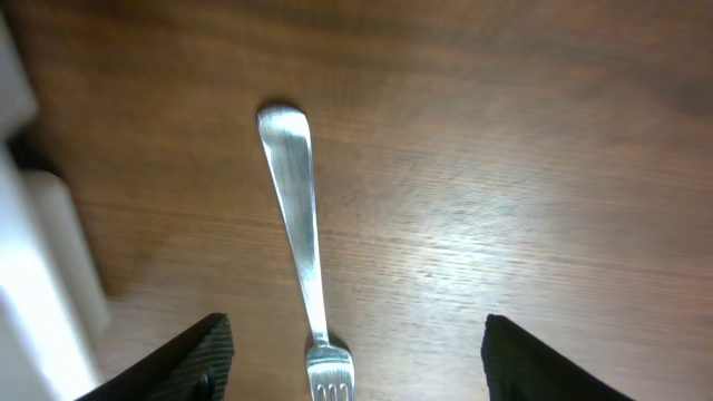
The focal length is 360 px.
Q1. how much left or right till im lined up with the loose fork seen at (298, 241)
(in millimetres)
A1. 25 millimetres left

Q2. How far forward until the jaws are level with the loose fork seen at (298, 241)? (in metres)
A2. 0.069 metres

